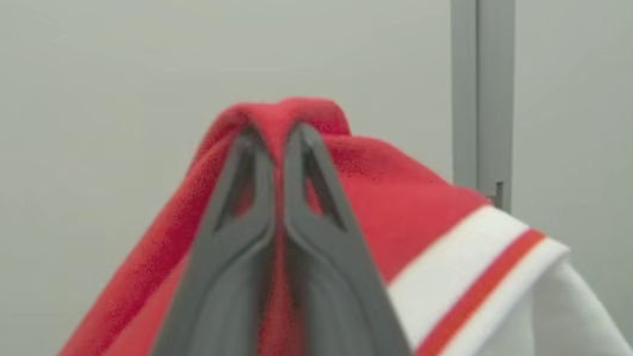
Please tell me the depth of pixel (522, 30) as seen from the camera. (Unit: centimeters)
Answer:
59.0
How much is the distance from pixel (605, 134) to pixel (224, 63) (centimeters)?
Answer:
42.5
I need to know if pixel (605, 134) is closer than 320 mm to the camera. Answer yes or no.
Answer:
No
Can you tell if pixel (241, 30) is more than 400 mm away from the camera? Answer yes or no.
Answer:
Yes
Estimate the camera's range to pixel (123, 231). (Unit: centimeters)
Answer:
54.9
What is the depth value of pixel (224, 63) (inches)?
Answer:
20.6
